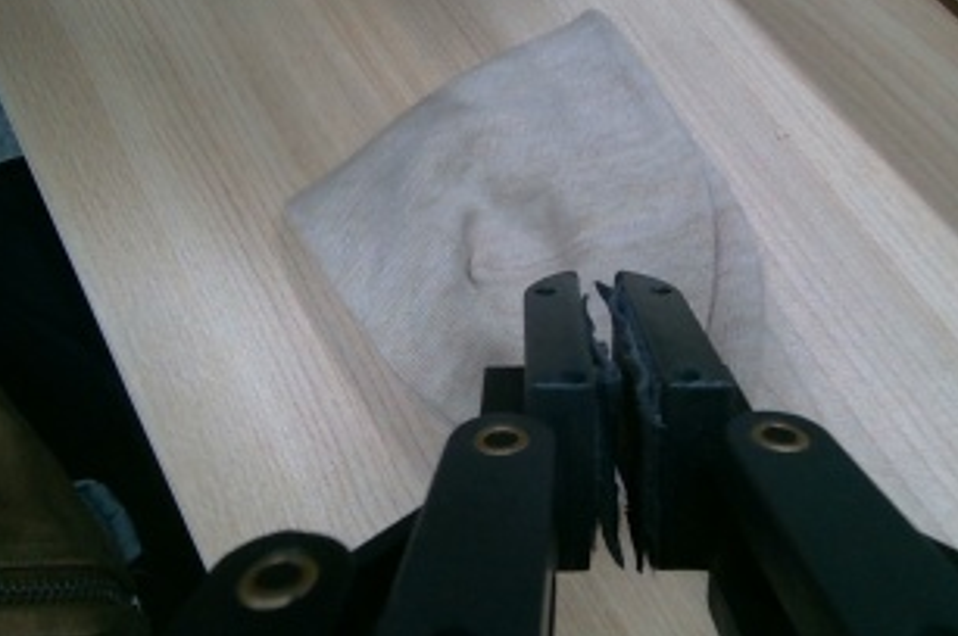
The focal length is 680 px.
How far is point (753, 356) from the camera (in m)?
0.15
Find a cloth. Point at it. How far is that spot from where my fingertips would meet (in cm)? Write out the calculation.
Where the fingertips would meet: pixel (592, 319), depth ≈ 11.2 cm
Cloth: pixel (541, 176), depth ≈ 15.8 cm
Forward = object depth - fingertip depth = 15.8 - 11.2 = 4.6 cm
Right of the fingertips ≈ -0.8 cm
Down from the fingertips ≈ -3.1 cm
Total distance = √(forward² + right² + down²) = √(4.6² + (-0.8)² + (-3.1)²) = 5.6 cm
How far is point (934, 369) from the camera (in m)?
0.14
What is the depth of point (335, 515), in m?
0.14
